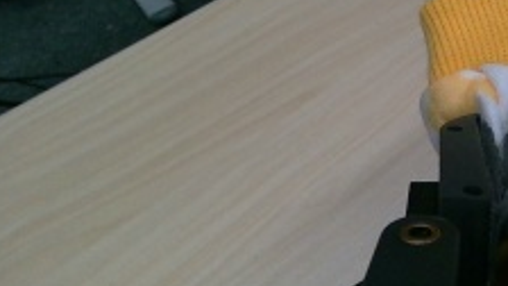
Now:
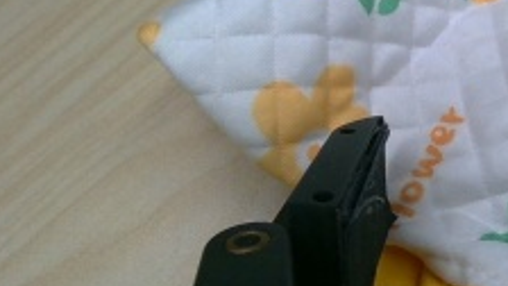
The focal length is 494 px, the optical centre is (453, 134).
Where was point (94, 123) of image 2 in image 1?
out of view
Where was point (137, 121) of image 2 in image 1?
out of view
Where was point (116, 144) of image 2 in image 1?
out of view
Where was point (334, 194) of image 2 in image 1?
on the gripper
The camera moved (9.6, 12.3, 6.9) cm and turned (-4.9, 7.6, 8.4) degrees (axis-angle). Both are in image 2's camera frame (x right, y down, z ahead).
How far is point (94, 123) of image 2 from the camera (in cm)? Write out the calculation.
In image 1: out of view, so can't triangulate
Estimated depth: about 13.4 cm
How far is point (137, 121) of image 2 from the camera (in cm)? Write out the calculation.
In image 1: out of view, so can't triangulate
Estimated depth: about 13.5 cm
